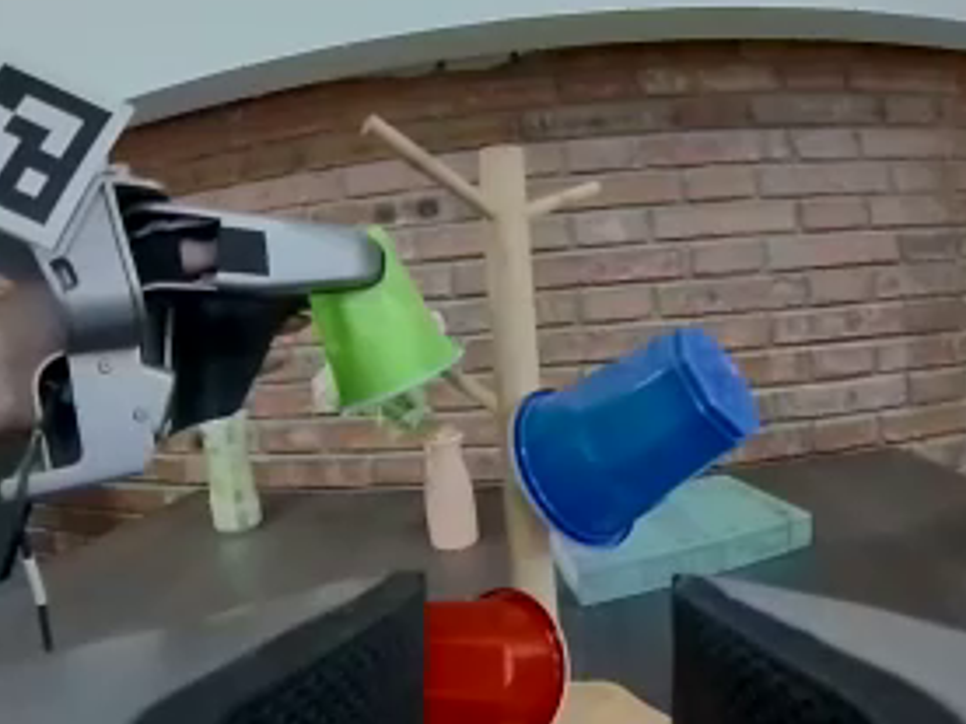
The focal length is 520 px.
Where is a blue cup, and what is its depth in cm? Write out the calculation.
Position in the image: (610, 445)
Edge pixels: (588, 379), (678, 485)
Size in the image = sqrt((678 - 588)**2 + (485 - 379)**2) = 139 px
Physical size ~ 5.1 cm
Depth = focal length * physical size / size in the image = 520 * 5.1 / 139 = 19.1 cm
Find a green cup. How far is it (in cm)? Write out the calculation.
Position in the image: (383, 337)
Edge pixels: (326, 353), (418, 294)
Size in the image = sqrt((418 - 326)**2 + (353 - 294)**2) = 109 px
Physical size ~ 5.2 cm
Depth = focal length * physical size / size in the image = 520 * 5.2 / 109 = 24.8 cm
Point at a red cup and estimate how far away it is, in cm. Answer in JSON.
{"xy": [491, 648], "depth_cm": 18.5}
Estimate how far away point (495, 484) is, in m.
0.81
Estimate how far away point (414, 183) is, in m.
0.82
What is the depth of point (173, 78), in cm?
70.3
